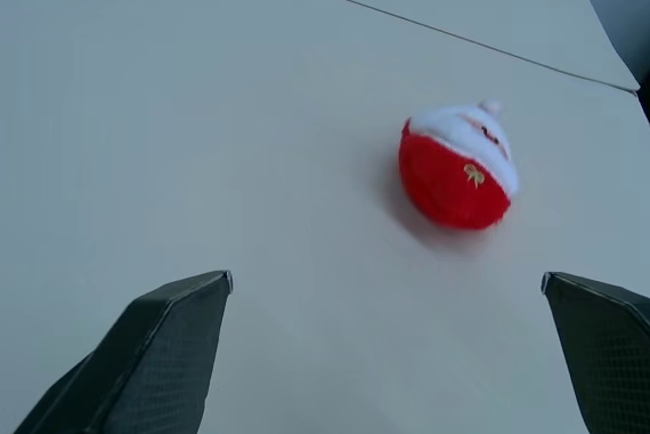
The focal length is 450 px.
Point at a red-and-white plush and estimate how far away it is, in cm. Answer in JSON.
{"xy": [458, 173], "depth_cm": 20.2}
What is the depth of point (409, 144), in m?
0.211
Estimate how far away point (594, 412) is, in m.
0.081
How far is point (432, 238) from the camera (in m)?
0.220
